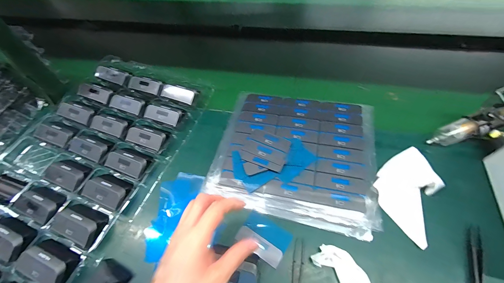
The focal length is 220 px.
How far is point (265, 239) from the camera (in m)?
0.324
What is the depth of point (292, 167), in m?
0.374
